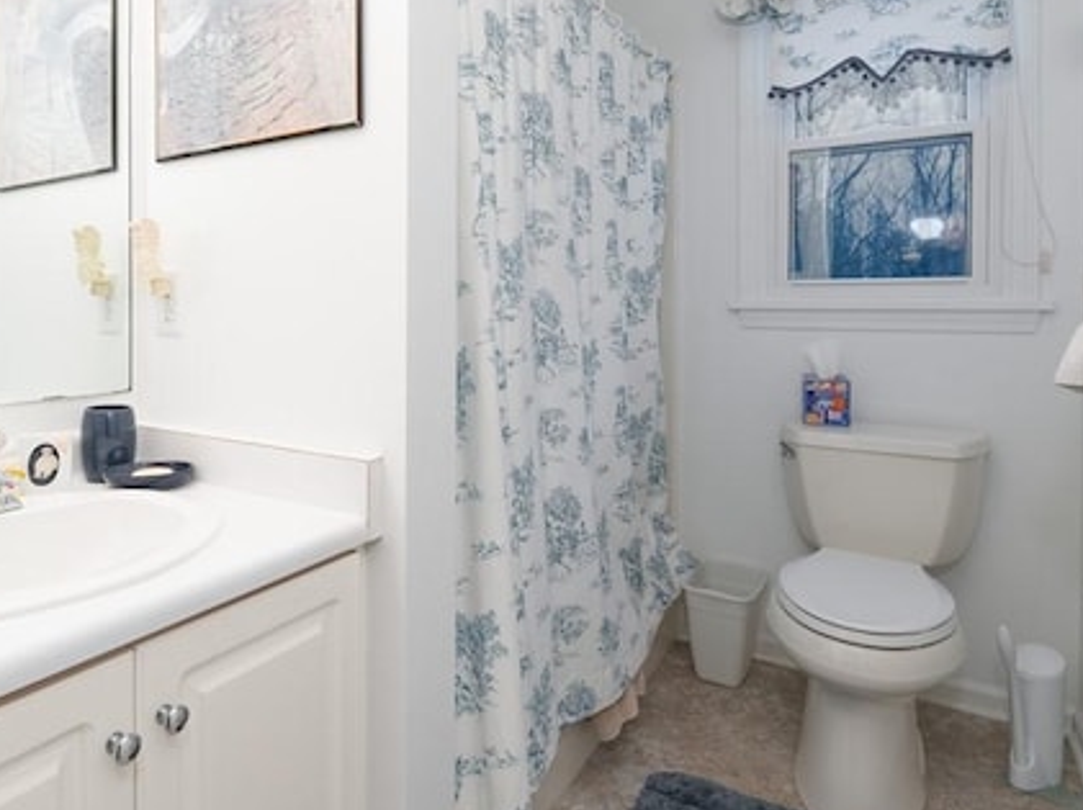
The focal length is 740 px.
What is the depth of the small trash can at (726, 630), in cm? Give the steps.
Edge pixels: (731, 561), (708, 683)
True span ≈ 36.5 cm
Span in the image = √((731 - 708)² + (683 - 561)²) = 124 px
Depth = focal length × true span / span in the image = 740 × 36.5 / 124 = 217.8 cm
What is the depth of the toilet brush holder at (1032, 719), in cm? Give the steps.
Edge pixels: (1007, 627), (1018, 791)
True span ≈ 38.2 cm
Span in the image = √((1018 - 1007)² + (791 - 627)²) = 164 px
Depth = focal length × true span / span in the image = 740 × 38.2 / 164 = 172.4 cm
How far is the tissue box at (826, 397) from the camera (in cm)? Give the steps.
Edge pixels: (826, 375), (826, 427)
True span ≈ 14.7 cm
Span in the image = 427 - 375 = 52 px
Depth = focal length × true span / span in the image = 740 × 14.7 / 52 = 209.2 cm
